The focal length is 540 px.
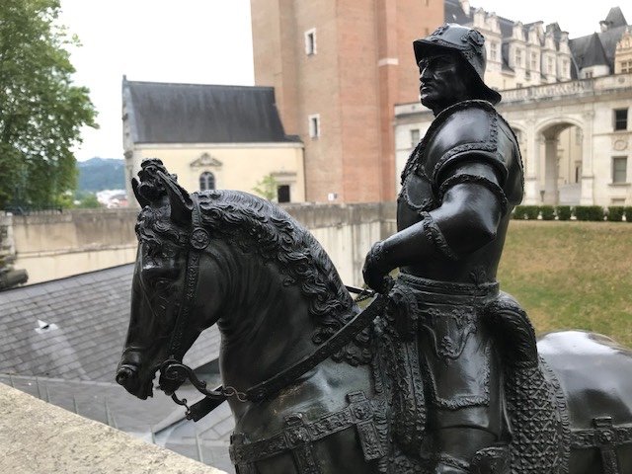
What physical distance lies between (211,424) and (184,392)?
3.18 ft

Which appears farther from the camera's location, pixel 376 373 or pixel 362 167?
pixel 362 167

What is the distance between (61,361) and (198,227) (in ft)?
28.6

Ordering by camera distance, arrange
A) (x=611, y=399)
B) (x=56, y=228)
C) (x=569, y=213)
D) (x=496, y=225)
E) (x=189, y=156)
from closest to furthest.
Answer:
(x=496, y=225) → (x=611, y=399) → (x=56, y=228) → (x=569, y=213) → (x=189, y=156)

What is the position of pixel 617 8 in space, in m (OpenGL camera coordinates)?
(38.85, 29.44, -69.12)

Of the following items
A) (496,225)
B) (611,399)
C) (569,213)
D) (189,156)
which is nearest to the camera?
(496,225)

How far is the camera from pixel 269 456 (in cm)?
226

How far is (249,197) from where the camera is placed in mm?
2350

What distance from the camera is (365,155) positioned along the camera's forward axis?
41094mm

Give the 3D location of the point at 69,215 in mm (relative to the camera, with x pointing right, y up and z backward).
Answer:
(-9036, 779, -19688)

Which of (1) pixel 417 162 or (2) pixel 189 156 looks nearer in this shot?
(1) pixel 417 162

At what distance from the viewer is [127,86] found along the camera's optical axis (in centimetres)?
3972

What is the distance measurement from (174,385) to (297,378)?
54 centimetres

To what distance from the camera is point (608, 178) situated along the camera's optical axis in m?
31.8

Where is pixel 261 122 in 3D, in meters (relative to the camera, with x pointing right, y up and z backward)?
(-4.41, 9.17, -43.16)

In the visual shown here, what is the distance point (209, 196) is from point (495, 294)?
135 cm

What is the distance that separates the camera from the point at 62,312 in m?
10.8

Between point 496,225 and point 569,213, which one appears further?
point 569,213

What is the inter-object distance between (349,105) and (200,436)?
35.0 meters

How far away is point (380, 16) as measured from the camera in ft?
133

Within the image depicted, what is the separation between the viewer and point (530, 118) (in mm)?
34125

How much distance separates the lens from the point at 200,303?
2221 mm

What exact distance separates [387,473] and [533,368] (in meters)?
0.80
